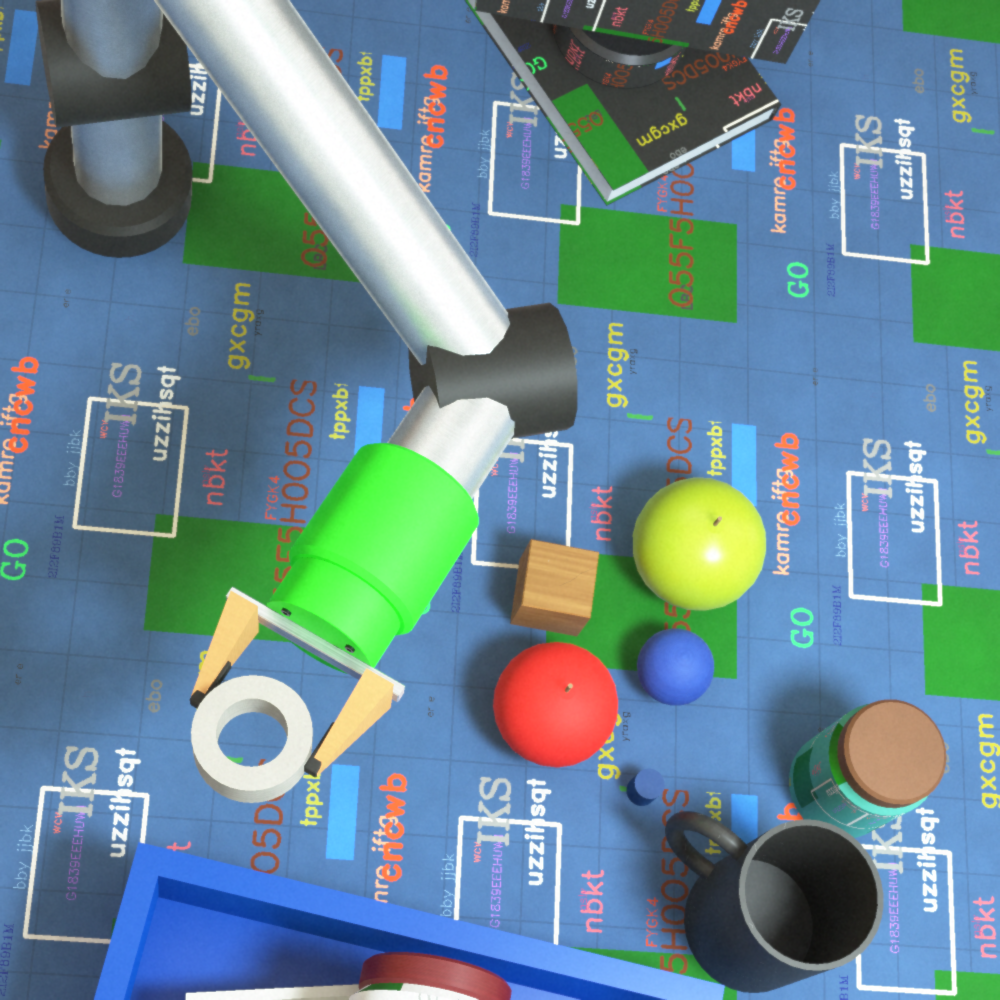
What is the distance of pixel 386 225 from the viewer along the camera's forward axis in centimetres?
92.0

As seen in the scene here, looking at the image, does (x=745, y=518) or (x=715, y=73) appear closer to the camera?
(x=745, y=518)

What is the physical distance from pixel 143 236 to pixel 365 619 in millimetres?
341

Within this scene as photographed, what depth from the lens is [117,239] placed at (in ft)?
3.697

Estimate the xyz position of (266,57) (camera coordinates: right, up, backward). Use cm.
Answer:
(-10.4, 19.6, -88.0)

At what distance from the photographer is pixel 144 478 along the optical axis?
1111mm

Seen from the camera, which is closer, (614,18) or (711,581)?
(711,581)

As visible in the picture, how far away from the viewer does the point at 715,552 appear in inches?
42.48

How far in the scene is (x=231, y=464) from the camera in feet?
3.681

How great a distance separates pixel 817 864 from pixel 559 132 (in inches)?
18.71

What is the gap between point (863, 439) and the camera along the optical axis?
3.909 feet

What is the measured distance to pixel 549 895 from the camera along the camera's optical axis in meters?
1.070

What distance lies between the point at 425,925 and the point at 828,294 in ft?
1.570

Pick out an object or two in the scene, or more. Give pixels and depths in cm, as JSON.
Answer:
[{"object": "jar", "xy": [868, 767], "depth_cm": 102.1}]

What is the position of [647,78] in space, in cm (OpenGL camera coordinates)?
(9.0, 25.8, -121.2)

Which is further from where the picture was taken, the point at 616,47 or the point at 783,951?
the point at 616,47

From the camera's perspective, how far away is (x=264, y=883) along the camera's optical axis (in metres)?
0.973

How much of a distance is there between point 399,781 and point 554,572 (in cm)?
14.2
